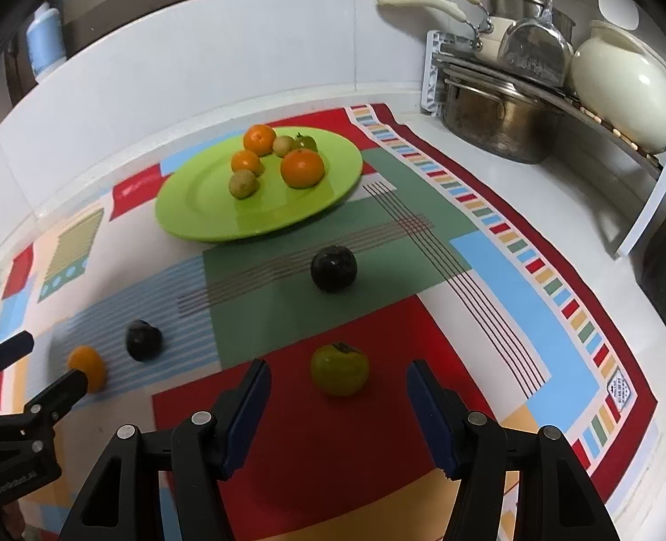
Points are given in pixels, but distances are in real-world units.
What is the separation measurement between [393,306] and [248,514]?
0.150 meters

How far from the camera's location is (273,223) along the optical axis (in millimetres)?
201

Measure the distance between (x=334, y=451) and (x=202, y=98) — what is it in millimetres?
420

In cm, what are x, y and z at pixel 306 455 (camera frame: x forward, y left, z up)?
(11.5, 1.4, -9.2)

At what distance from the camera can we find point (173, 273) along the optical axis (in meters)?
0.199

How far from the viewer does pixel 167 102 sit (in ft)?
0.906

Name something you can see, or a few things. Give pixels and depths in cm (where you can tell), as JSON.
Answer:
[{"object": "yellow-green fruit", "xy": [340, 369], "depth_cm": 12.3}, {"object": "steel pot", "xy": [500, 112], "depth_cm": 27.2}, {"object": "blue bottle", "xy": [44, 40]}, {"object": "dish rack", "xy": [652, 198]}, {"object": "green plate", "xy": [178, 224], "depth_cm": 21.4}, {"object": "loose orange", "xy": [89, 367]}]

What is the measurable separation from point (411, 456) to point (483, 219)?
0.683ft

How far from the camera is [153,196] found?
28.5 cm

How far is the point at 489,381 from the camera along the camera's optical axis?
0.133 m

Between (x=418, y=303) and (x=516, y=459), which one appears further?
(x=418, y=303)

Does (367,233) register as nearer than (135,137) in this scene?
Yes

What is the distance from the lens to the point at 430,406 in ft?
0.265

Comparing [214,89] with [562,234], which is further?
[214,89]

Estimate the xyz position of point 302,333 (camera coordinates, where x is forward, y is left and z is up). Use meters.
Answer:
(0.161, 0.018, -0.037)

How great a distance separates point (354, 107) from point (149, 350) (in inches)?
15.97

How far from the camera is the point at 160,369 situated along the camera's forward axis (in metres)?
0.146

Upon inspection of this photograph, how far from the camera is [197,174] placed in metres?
0.280
